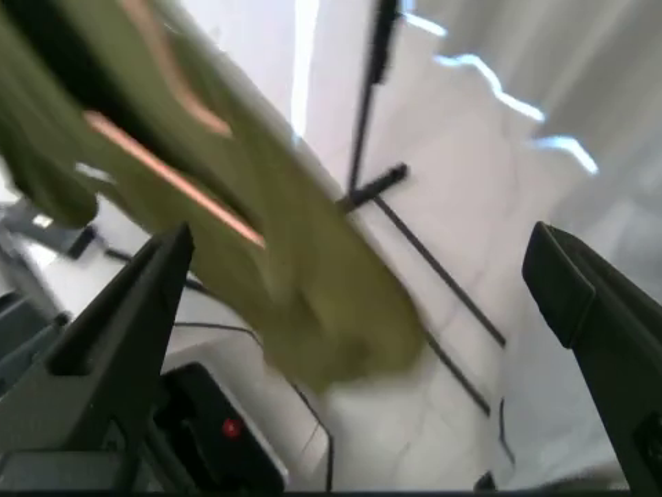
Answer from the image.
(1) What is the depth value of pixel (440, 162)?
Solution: 1.32 m
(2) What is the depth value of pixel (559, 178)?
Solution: 1.31 m
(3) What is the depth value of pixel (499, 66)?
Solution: 1.38 m
